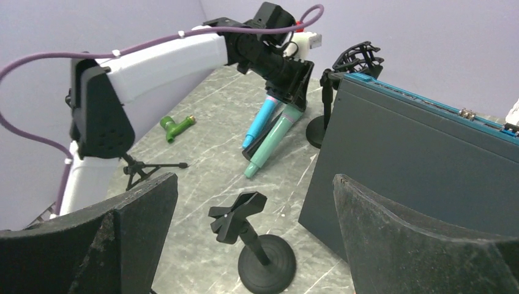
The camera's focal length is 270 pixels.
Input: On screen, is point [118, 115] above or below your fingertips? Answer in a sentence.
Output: Point [118, 115] appears above the fingertips in the shot.
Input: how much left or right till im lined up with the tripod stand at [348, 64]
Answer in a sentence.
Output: Compared with the fingertips, the tripod stand at [348, 64] sits off to the side by 151 mm right.
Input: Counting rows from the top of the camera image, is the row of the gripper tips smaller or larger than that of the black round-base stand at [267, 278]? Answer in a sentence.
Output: The row number is smaller for the gripper tips.
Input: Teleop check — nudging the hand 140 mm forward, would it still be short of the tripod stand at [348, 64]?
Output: Yes
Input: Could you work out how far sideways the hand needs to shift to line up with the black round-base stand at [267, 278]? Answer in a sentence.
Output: Measured sideways from the fingers, the position of the black round-base stand at [267, 278] is 12 mm right.
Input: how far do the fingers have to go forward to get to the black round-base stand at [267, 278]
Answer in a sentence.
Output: The fingertips would draw level with the black round-base stand at [267, 278] after a forward move of 42 mm.
